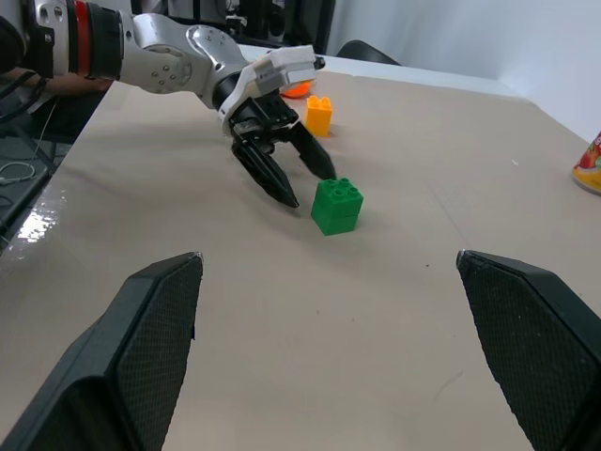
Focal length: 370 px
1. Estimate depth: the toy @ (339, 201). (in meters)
0.314 meters.
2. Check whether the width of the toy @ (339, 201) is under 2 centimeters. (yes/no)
No.
